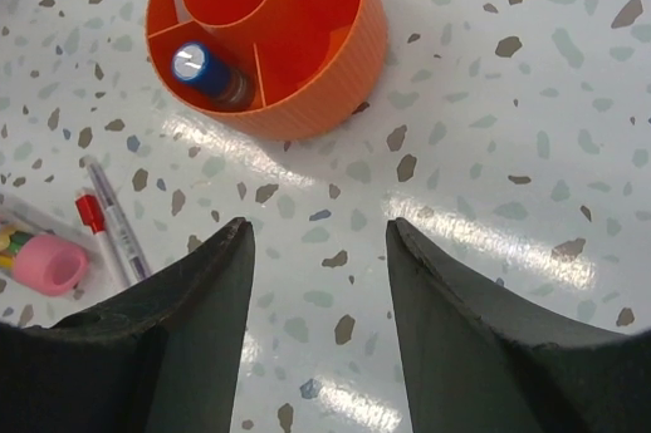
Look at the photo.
the blue marker at [196, 68] width, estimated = 24 millimeters
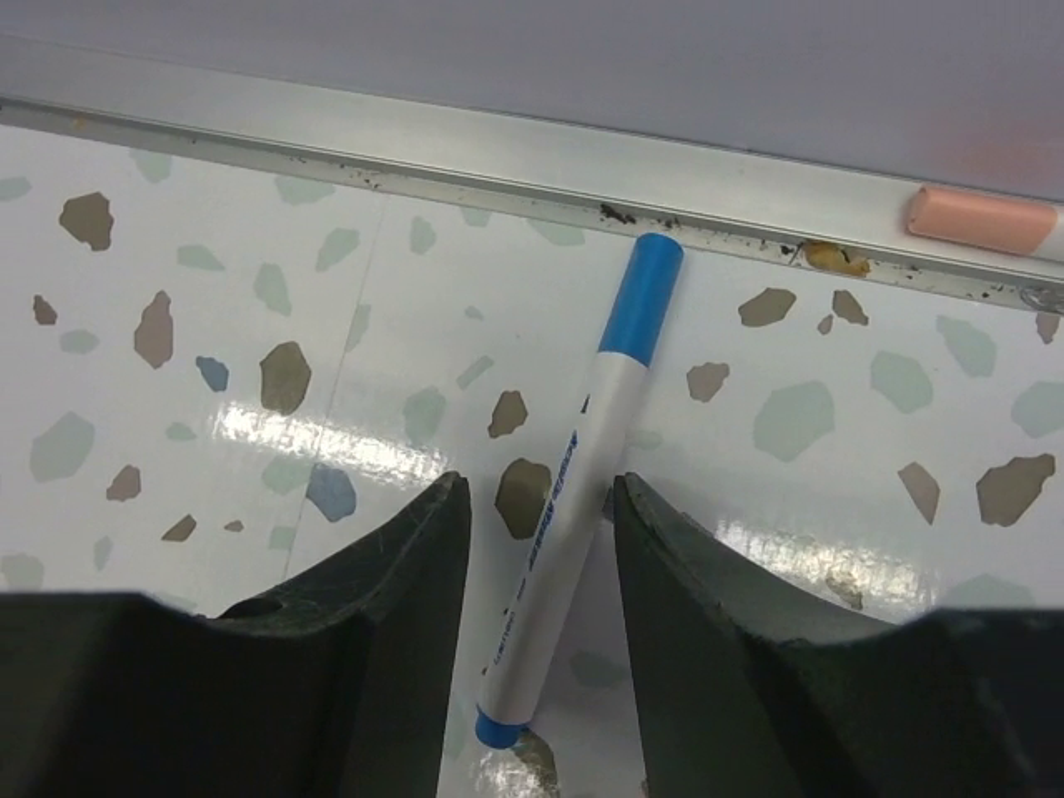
the blue-capped marker at [571, 516] width, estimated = 12 millimeters
